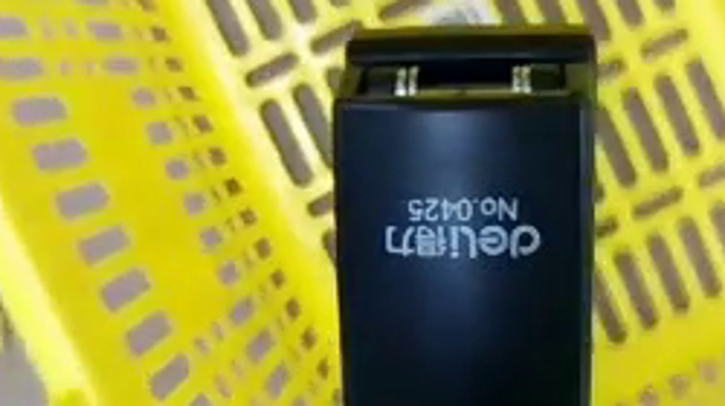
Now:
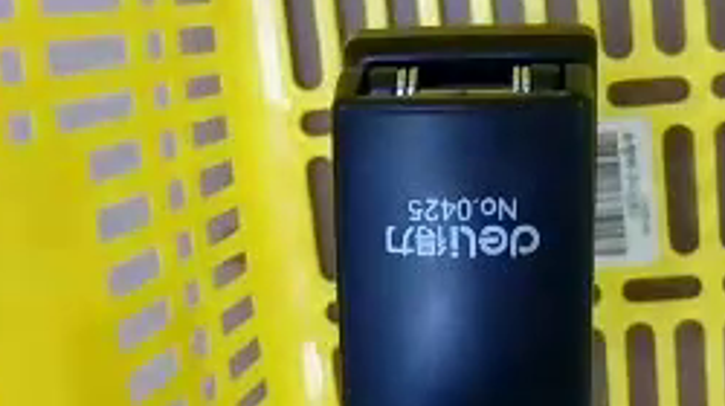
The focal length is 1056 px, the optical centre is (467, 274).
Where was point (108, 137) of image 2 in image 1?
[129, 85]
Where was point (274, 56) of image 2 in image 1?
[214, 43]
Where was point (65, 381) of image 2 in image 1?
[155, 224]
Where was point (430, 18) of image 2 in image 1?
out of view
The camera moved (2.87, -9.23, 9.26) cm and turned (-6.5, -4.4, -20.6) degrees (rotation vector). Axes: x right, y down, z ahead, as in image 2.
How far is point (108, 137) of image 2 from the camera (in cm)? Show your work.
Match in image 1: (129, 85)
Lens distortion: too large to triangulate
Depth ≈ 21.4 cm
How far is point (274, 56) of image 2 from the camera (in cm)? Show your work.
Match in image 1: (214, 43)
Lens distortion: too large to triangulate
Depth ≈ 27.6 cm
